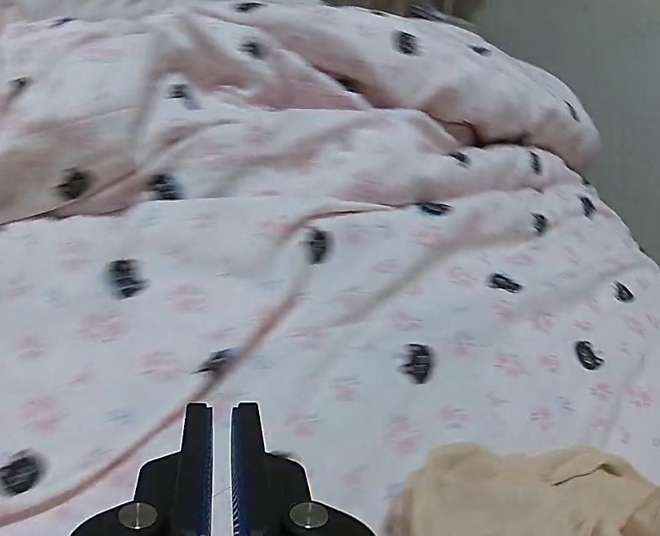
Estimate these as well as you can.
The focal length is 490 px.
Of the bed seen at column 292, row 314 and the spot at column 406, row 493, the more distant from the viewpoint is the bed seen at column 292, row 314.
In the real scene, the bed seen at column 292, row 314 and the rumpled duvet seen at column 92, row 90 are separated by 252 millimeters, point to point.
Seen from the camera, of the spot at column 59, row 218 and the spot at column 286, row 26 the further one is the spot at column 286, row 26.
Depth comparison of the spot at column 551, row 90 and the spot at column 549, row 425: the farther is the spot at column 551, row 90.
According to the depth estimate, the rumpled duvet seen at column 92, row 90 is 362 millimeters from the camera.
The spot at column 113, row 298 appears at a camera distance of 349 millimeters.
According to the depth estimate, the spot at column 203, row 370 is 308 millimeters from the camera.
